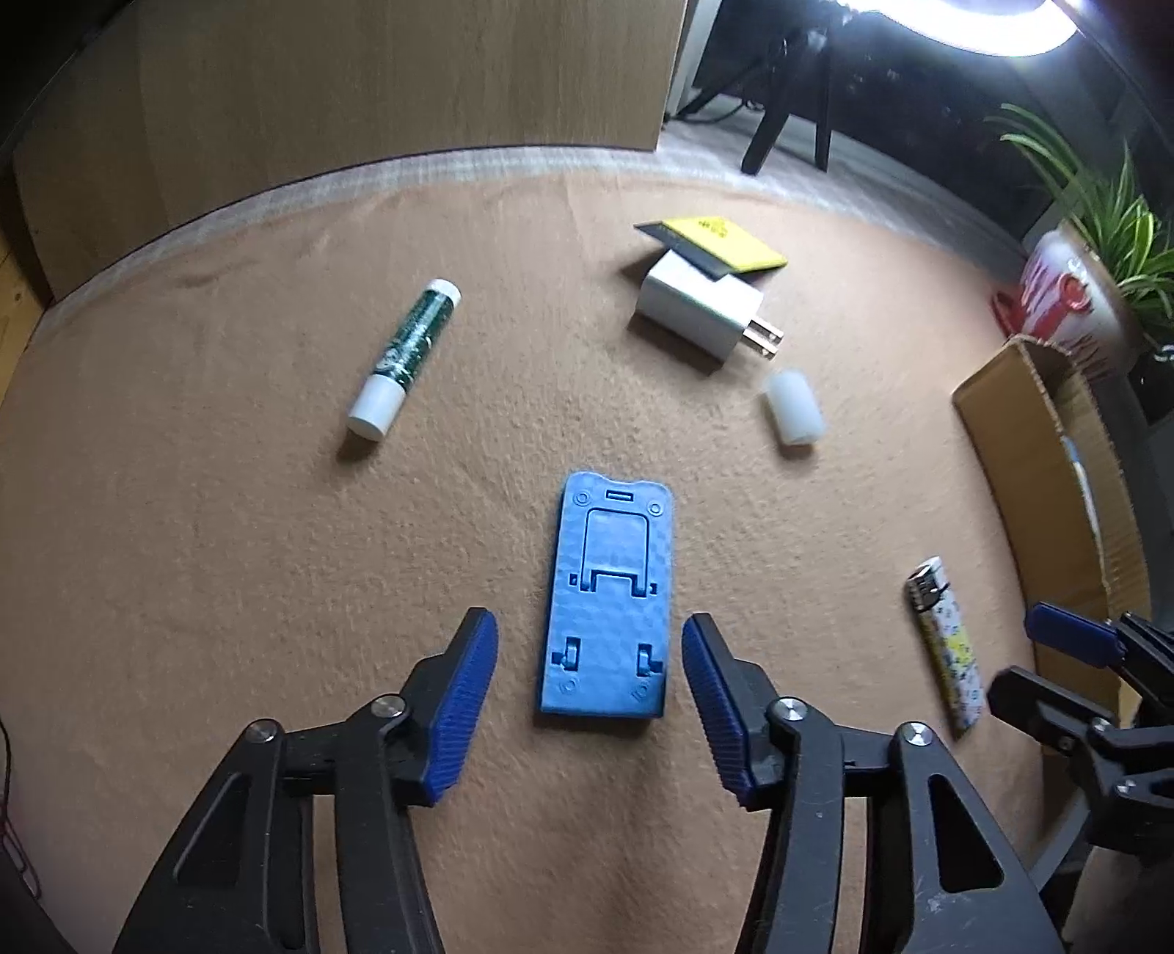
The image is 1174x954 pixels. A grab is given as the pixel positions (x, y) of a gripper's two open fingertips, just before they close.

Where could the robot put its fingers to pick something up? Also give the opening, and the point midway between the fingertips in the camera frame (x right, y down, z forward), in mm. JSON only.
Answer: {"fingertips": [[624, 225], [774, 303]], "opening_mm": 89, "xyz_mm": [56, -124, 205]}

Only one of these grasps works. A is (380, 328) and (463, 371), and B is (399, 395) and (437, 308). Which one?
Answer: A

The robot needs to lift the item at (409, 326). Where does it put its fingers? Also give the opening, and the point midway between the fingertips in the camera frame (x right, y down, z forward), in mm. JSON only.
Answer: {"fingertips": [[371, 353], [451, 371]], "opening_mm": 37, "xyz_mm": [-69, -54, 159]}

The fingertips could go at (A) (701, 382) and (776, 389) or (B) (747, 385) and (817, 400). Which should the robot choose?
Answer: B

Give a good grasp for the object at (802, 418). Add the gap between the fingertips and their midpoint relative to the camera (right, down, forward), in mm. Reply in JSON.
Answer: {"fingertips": [[752, 417], [824, 412]], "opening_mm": 41, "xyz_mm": [86, -37, 178]}

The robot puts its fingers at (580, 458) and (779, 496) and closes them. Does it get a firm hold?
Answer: No

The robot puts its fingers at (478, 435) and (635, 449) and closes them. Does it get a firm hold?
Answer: No

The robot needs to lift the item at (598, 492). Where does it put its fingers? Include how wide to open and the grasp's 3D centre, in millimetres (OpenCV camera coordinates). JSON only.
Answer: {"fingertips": [[517, 581], [698, 602]], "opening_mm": 59, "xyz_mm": [7, 29, 141]}

